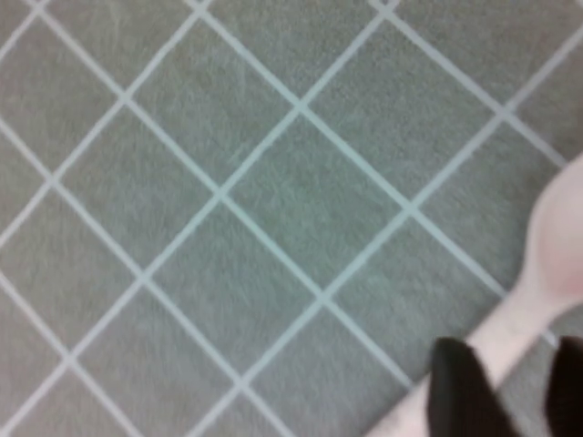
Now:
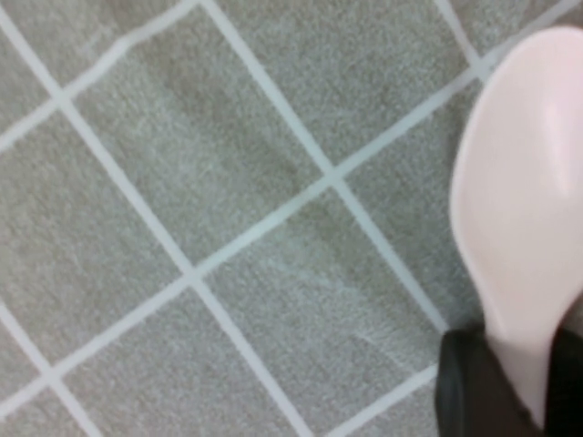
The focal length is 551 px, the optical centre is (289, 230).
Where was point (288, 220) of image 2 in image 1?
[388, 244]
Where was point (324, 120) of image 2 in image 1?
[401, 173]
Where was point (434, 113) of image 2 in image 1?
[476, 153]
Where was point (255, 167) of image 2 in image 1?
[359, 212]
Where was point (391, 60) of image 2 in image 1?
[439, 125]
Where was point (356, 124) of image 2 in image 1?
[423, 171]
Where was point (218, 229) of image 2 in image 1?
[341, 258]
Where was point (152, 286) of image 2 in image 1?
[304, 302]
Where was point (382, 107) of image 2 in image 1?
[439, 157]
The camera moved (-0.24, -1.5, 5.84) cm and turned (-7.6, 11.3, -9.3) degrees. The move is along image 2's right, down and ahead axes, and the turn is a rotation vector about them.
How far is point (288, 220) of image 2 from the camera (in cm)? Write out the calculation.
Match in image 1: (388, 244)
Lens distortion: small
Corrected for the turn = (388, 244) rotated by (7.6, -11.3, 9.3) degrees = (281, 178)
Parallax in y = 178 − 220 = -42 px
Pixels from centre = 178 − 230 = -52 px
Depth = (focal length × move down − pixels from centre × move ahead) ÷ parallax = (551 × (-1.5) − (-52) × 5.84) ÷ (-42) = (-826.5 − (-303.68)) ÷ (-42) = -522.82 ÷ (-42) = 12.4 cm
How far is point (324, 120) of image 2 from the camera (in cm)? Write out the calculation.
Match in image 1: (401, 173)
Lens distortion: small
Corrected for the turn = (401, 173) rotated by (7.6, -11.3, 9.3) degrees = (306, 110)
Parallax in x = 306 − 324 = -18 px
Pixels from centre = 306 − 289 = 17 px
Depth = (focal length × move right − pixels from centre × move ahead) ÷ parallax = (551 × (-0.24) − 17 × 5.84) ÷ (-18) = (-132.24 − 99.28) ÷ (-18) = -231.52 ÷ (-18) = 12.9 cm
